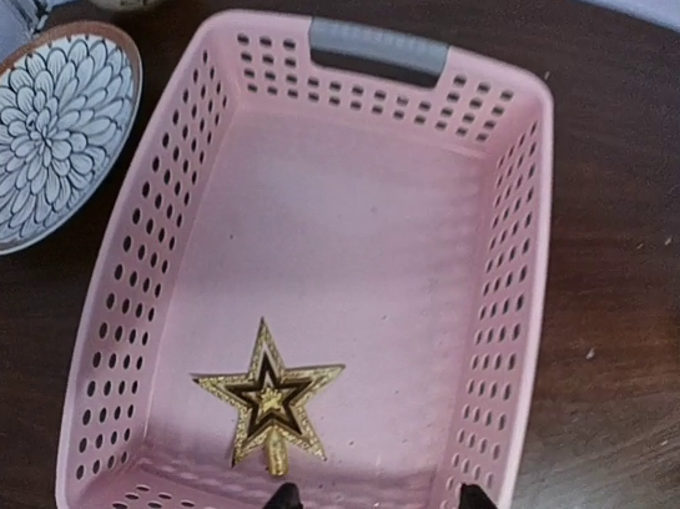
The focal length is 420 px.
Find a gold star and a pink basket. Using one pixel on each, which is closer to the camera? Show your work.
Gold star: at (270, 397), depth ≈ 24.3 cm
Pink basket: at (515, 262), depth ≈ 21.3 cm
Depths: 21.3 < 24.3
Closer: pink basket
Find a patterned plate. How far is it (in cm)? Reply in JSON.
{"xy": [41, 131], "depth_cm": 25.1}
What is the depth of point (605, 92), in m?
0.32
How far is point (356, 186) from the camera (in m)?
0.27
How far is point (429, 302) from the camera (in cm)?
26.5
